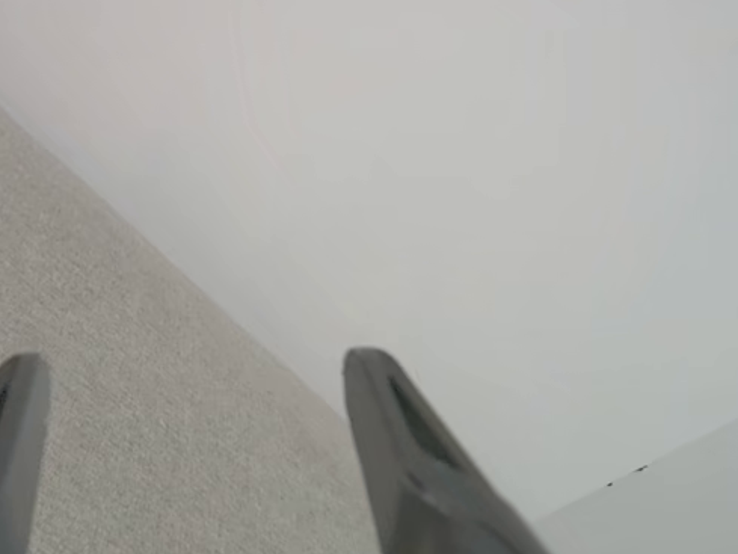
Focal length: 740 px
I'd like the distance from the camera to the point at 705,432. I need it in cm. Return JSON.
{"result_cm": 88.1}

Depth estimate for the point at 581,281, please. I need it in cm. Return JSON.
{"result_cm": 72.9}

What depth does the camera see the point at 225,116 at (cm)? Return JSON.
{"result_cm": 57.0}

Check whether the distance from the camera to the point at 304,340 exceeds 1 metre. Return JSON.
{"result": false}

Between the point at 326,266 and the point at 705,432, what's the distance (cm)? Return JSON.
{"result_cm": 47.6}

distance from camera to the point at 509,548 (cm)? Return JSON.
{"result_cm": 7.1}

